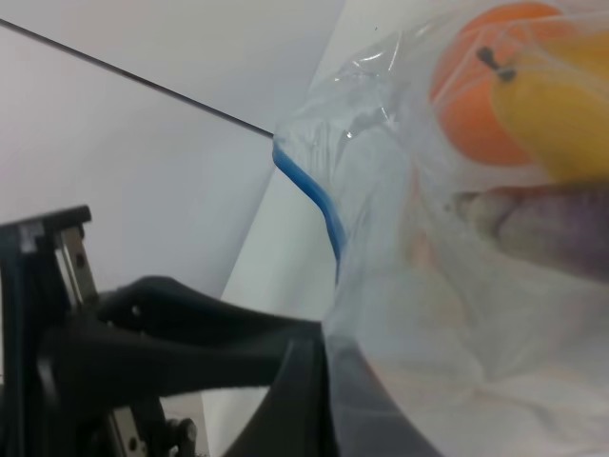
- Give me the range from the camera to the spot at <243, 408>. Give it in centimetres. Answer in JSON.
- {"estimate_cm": 56.7}
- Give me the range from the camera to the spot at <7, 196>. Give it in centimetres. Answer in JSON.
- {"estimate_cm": 70.3}
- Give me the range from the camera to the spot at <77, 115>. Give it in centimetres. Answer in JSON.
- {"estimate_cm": 68.1}
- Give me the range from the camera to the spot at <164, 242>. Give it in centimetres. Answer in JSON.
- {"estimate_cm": 77.4}
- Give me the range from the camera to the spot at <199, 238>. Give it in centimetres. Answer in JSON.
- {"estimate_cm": 77.9}
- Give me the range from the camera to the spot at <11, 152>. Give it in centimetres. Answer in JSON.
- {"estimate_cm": 68.1}
